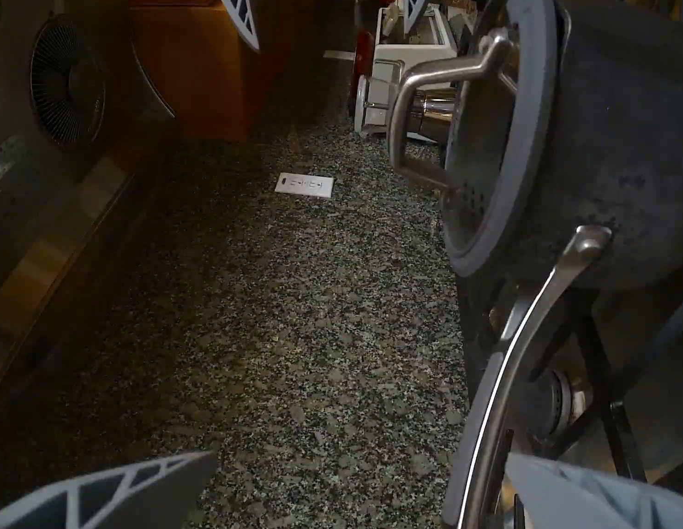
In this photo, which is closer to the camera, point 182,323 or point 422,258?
point 182,323

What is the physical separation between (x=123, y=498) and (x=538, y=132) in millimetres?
171

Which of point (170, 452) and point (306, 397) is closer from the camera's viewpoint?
point (170, 452)

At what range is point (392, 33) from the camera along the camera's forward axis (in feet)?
3.53

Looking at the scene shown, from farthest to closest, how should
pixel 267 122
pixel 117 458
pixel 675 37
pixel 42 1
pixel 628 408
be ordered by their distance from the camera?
1. pixel 267 122
2. pixel 42 1
3. pixel 117 458
4. pixel 628 408
5. pixel 675 37

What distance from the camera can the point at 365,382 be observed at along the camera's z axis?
0.60m

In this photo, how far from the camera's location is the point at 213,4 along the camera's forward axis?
904mm

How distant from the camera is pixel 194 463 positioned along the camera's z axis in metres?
0.10

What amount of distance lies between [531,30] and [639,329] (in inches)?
6.81

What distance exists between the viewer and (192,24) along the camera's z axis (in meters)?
0.91

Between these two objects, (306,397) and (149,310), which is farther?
(149,310)

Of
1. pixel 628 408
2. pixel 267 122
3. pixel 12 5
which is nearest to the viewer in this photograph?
pixel 628 408

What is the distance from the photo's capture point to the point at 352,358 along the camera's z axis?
0.63 m

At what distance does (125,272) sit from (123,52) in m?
0.45

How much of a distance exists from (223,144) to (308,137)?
0.20m

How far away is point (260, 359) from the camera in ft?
2.01

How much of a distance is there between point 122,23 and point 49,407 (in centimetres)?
71.5

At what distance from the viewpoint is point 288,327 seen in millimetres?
661

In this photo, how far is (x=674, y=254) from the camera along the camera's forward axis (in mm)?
188

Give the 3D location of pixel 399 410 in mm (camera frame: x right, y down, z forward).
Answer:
(78, 189, 567)

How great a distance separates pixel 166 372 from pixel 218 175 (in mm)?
489

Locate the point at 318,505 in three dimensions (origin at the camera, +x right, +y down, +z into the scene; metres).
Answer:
(-0.026, 0.268, 0.467)

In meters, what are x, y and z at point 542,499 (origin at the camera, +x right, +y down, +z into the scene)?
(0.043, 0.050, 0.086)
